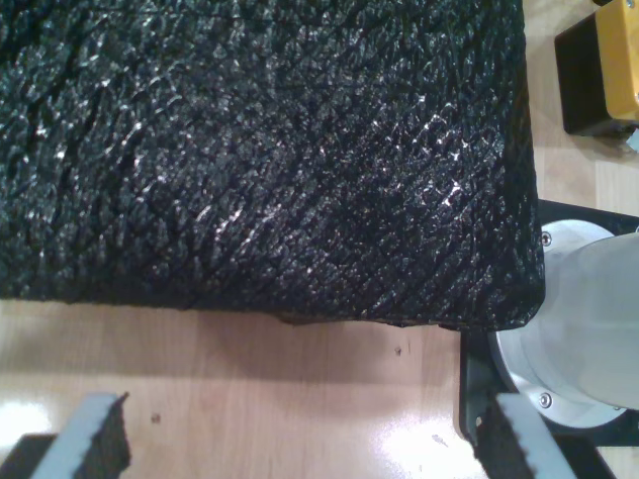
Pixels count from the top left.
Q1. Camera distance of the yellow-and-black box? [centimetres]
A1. around 36.6 centimeters

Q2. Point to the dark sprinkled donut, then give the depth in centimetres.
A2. I don't see the dark sprinkled donut anywhere in the frame.

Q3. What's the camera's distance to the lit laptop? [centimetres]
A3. There isn't a lit laptop in this view.

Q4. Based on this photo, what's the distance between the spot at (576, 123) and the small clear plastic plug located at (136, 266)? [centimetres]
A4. This photo doesn't show any small clear plastic plug.

